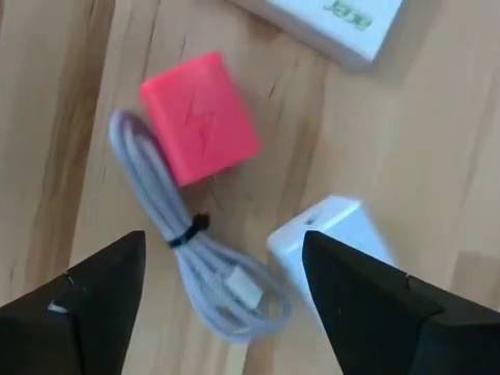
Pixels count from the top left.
In image terms, the vertical direction the pink cube located at 199,120 must move to reach the white cube located at 355,229 is down.
The white cube located at 355,229, when compared with the pink cube located at 199,120 in the photo, sits on the right.
